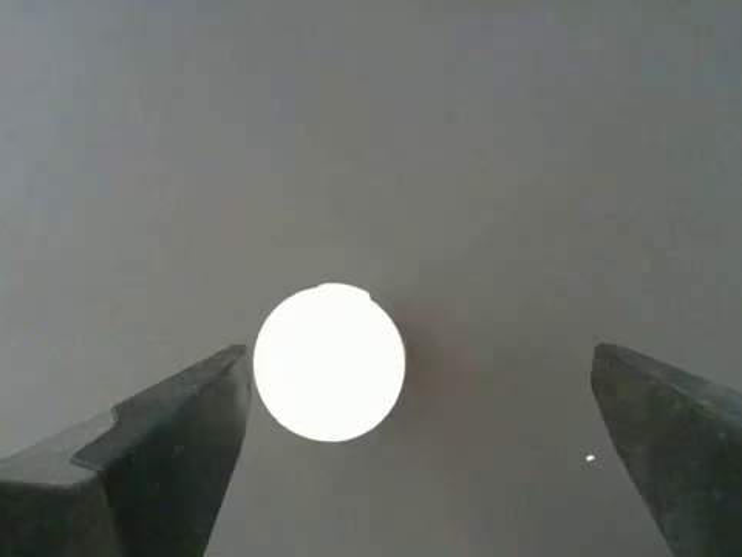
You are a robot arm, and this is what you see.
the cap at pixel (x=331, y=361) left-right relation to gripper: left
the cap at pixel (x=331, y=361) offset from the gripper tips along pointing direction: 4.2 cm
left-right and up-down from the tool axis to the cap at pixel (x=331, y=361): left 2.3 cm / down 2.1 cm
